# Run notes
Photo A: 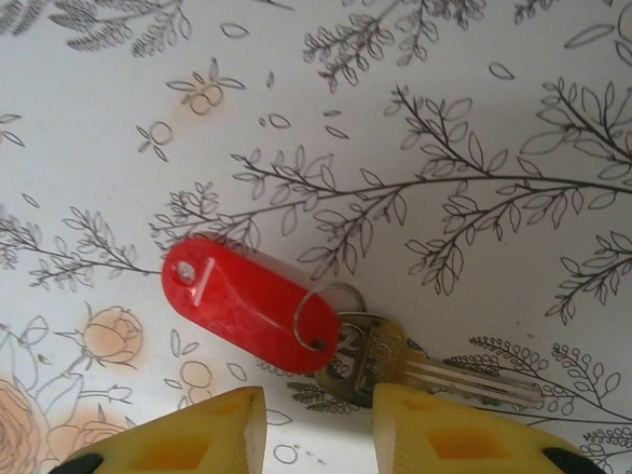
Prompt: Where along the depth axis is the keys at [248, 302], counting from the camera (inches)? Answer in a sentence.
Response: Measured from the camera, the keys at [248, 302] are 4.1 inches away.

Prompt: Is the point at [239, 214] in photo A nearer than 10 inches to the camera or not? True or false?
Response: true

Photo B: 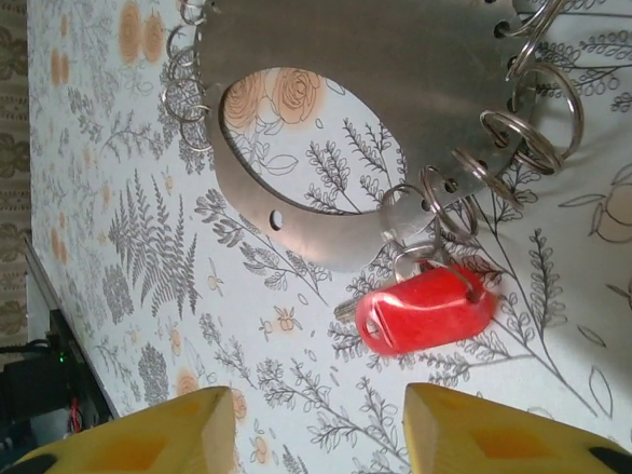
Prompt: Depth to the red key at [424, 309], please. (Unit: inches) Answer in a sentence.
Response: The distance between the lens and the red key at [424, 309] is 4.7 inches.

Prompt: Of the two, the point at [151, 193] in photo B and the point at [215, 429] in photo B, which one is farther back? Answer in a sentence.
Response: Between the point at [151, 193] in photo B and the point at [215, 429] in photo B, the more distant from the lens is the point at [151, 193] in photo B.

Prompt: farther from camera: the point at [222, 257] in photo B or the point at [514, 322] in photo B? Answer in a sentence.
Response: Checking the point at [222, 257] in photo B against the point at [514, 322] in photo B, the farther from the camera turns out to be the point at [222, 257] in photo B.

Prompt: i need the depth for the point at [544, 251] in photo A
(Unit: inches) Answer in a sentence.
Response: Looking through the camera, the point at [544, 251] in photo A is about 3.7 inches away.

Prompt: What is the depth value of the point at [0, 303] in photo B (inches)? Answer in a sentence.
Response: Measured from the camera, the point at [0, 303] in photo B is 27.3 inches away.

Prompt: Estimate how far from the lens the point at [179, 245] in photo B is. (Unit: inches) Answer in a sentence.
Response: The point at [179, 245] in photo B appears at a camera distance of 10.1 inches.

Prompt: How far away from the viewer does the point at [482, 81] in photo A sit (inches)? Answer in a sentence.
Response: The point at [482, 81] in photo A sits 3.6 inches from the camera.

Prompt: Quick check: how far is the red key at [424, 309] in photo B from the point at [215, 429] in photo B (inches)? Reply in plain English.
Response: Straight-line distance, the red key at [424, 309] in photo B to the point at [215, 429] in photo B: 2.6 inches.

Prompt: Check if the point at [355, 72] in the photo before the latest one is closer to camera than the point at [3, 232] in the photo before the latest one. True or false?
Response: true

